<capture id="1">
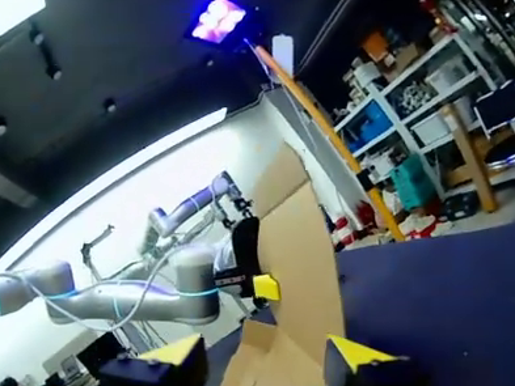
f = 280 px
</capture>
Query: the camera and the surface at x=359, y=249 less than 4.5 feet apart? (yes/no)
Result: Yes.
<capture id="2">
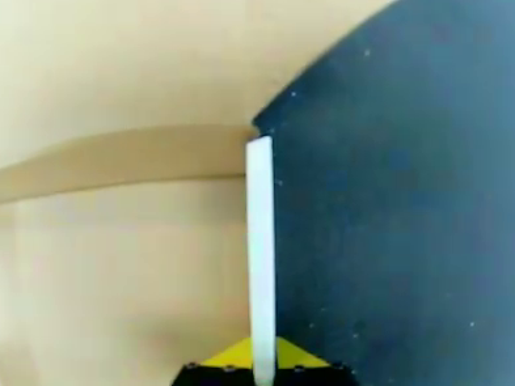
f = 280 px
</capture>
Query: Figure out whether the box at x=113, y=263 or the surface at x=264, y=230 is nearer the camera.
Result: surface at x=264, y=230
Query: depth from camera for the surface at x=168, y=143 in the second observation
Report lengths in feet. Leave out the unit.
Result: 0.4
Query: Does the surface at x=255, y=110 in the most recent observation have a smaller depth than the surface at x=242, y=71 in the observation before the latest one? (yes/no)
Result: Yes.
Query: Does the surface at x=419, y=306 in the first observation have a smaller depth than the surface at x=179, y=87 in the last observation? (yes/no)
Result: No.
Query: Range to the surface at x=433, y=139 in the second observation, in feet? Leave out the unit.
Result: 0.4
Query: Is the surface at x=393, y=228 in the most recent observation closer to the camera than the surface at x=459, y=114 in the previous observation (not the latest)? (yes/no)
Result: Yes.
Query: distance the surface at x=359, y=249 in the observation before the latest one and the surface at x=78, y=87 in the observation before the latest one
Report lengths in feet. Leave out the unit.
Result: 9.8
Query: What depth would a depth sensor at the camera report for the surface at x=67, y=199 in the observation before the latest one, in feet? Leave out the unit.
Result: 8.6
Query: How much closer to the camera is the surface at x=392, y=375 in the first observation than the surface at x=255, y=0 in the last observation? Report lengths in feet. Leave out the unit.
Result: 0.2
